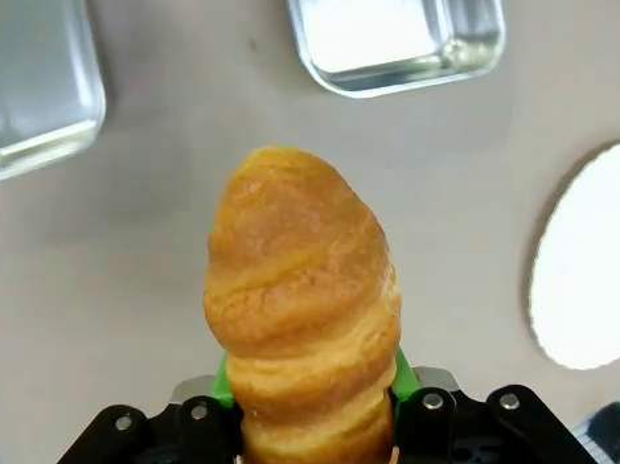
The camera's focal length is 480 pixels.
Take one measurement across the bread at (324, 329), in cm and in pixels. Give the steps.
Actual span ~ 4.4 cm
Opposite edges: (210, 329), (399, 329)
Span in the image = 399 - 210 = 189 px
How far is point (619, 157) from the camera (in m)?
0.334
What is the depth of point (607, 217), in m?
0.352
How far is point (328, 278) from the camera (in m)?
0.098
